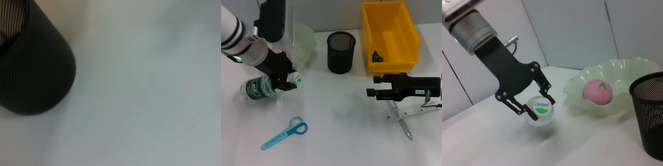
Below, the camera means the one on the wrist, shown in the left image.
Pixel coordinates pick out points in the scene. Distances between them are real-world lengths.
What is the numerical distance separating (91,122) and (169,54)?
0.086 metres

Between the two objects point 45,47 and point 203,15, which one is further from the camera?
point 203,15

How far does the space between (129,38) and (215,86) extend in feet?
0.268

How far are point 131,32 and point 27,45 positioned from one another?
0.115m

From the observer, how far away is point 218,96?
11.71 inches

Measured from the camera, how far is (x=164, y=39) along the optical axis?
1.054ft

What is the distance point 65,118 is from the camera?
1.051 ft

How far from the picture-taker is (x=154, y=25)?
1.072 feet

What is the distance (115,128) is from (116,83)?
37 mm

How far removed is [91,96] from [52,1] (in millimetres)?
104

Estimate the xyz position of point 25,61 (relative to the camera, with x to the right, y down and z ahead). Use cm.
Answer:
(-5.6, -1.4, 25.0)

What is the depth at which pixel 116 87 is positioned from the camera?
318 millimetres

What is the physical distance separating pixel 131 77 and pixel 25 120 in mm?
98

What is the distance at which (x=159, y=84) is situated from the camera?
1.019ft

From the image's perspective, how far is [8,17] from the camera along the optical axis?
316 mm

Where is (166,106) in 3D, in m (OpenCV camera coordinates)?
(0.044, 0.018, 0.304)

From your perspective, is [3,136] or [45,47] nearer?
[45,47]

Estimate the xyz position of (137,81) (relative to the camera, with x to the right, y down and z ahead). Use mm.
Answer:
(23, -2, 315)

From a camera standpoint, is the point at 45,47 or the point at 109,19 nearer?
the point at 45,47

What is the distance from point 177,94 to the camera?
305mm

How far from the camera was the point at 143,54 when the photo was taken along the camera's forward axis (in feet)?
1.055
